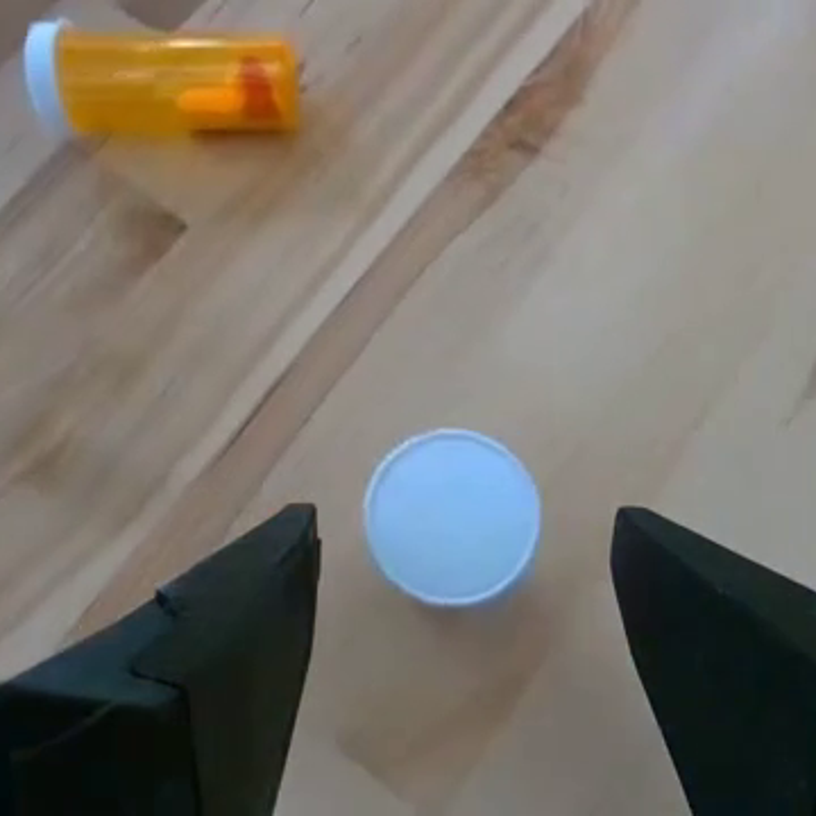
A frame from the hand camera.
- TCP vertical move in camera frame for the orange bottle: up
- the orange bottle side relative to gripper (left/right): left
